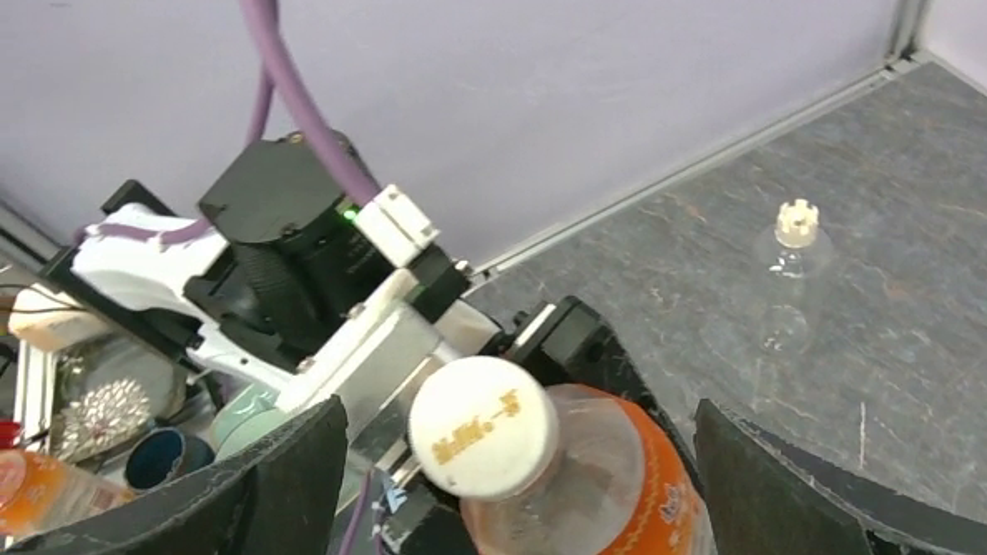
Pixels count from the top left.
Gripper needs clearance from the orange bottle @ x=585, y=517. Right or left?
A: left
B: right
Answer: A: left
Which way does the orange bottle have to go in the picture to reach the white cap @ x=482, y=414? Up or down?
A: up
B: down
Answer: A: up
